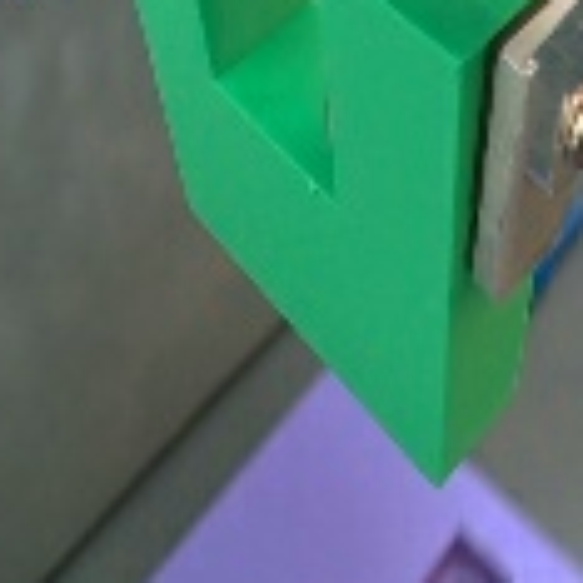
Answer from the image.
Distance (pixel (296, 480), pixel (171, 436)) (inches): 4.2
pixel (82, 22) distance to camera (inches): 17.7
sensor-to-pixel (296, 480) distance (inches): 15.4
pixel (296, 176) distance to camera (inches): 7.0
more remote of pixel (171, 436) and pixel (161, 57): pixel (171, 436)
